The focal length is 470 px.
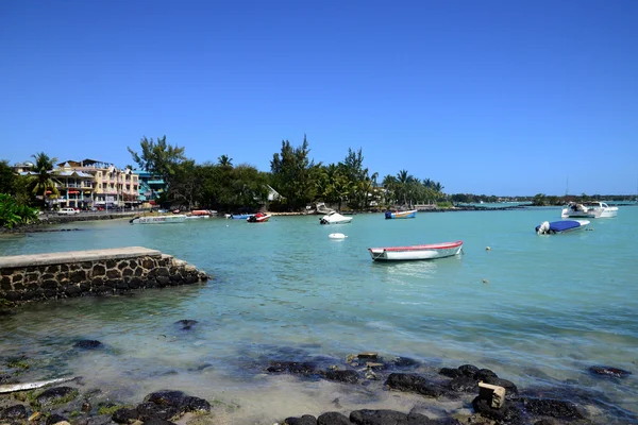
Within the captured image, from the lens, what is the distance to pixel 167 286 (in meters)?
17.3

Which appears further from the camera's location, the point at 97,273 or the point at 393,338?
the point at 97,273

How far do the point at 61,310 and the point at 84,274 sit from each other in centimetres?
218

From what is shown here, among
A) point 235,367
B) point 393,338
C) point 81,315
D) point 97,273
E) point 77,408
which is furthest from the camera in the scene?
point 97,273

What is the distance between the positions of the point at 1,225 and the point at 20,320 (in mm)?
49071

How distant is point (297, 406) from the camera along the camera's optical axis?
23.8ft

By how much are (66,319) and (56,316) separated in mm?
523

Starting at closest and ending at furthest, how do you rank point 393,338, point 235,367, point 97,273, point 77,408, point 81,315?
point 77,408 < point 235,367 < point 393,338 < point 81,315 < point 97,273

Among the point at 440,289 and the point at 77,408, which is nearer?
the point at 77,408

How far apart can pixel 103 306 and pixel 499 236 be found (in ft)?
142

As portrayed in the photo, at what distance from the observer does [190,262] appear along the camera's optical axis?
86.9ft

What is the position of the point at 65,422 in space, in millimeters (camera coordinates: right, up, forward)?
(-3512, -2908, 6445)

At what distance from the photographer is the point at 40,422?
6.64m

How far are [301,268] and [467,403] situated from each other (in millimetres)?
17613

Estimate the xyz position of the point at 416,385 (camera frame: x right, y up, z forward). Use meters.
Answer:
(1.64, -2.92, 7.87)

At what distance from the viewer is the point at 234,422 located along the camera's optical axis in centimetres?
672

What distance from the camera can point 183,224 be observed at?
72875 millimetres

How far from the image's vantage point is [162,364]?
30.3ft

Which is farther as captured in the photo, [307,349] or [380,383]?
[307,349]

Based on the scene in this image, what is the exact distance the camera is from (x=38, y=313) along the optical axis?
13.2m

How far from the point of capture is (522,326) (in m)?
12.2

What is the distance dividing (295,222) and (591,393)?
70.3 meters

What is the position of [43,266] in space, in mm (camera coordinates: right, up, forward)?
(-8870, -1726, 14961)
